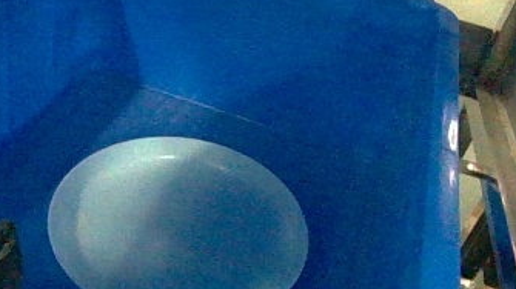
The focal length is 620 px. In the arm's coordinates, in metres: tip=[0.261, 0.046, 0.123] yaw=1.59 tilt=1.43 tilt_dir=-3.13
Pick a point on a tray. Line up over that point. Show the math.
Tray: at (177, 229)
Where the gripper would land: below the image
Error right in the image ~ -0.012 m
Error up in the image ~ 0.241 m
Image right, in the arm's axes = (cos(yaw), sin(yaw)) = (cos(1.59), sin(1.59)) = (-0.019, 1.000)
Image up, in the arm's axes = (-sin(yaw), cos(yaw)) = (-1.000, -0.019)
Move = error right * image right + error up * image up = -0.012 * (-0.019, 1.000) + 0.241 * (-1.000, -0.019) = (-0.241, -0.017) m
Goal = tip + move = (0.261, 0.046) + (-0.241, -0.017) = (0.020, 0.029) m
Distance to move = sqrt((-0.241)**2 + (-0.017)**2) = 0.242 m
Already lined up (within 0.02 m)? 0.242 >= 0.02, so no
